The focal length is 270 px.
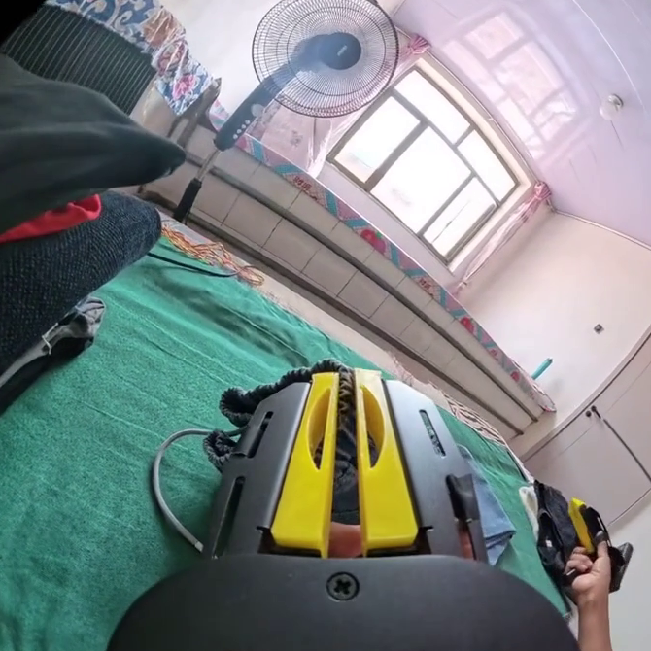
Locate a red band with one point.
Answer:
[62, 219]

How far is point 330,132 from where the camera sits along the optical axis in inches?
79.76

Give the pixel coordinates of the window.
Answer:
(425, 165)

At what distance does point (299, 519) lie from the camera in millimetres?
59

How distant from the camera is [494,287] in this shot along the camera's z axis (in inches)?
138.18

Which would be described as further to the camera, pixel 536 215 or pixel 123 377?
pixel 536 215

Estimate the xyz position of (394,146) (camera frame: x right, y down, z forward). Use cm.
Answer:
(76.8, -218.7, 291.4)

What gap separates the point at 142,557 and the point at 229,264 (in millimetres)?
695

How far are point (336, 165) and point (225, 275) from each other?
2.95m

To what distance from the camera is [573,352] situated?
216.7cm

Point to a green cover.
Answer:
(75, 447)

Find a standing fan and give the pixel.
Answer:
(325, 51)

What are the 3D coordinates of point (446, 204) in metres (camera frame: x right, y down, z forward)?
(1.546, -1.662, 3.295)

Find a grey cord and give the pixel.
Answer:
(156, 481)

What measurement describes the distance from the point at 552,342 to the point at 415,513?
345.8 cm

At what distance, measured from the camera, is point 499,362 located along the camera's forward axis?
176.1 cm

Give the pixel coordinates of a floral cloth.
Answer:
(139, 29)

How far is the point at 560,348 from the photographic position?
2322 millimetres

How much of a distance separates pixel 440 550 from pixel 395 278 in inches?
56.59

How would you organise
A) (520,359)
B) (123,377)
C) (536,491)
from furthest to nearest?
(520,359) > (536,491) > (123,377)

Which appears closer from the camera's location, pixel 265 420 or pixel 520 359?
pixel 265 420

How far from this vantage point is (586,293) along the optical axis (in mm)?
2295

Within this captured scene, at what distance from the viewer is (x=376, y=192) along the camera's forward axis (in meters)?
3.17
